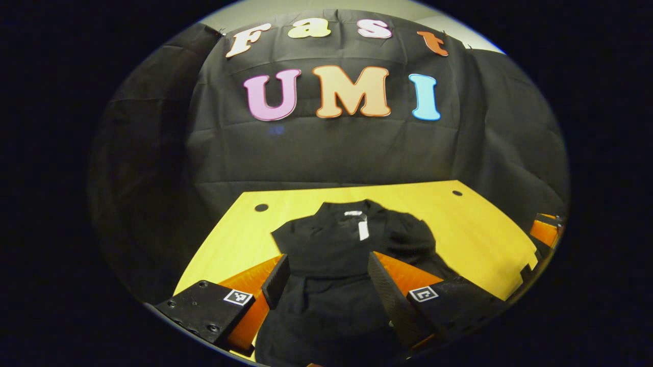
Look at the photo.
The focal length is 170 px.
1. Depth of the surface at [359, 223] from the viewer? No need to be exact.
~41 centimeters
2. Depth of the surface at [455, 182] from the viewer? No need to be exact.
~68 centimeters
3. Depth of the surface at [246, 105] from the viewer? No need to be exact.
~62 centimeters
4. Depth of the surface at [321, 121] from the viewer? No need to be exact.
~64 centimeters
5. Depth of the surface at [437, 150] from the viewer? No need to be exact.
~66 centimeters
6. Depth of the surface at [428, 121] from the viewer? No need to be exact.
~60 centimeters
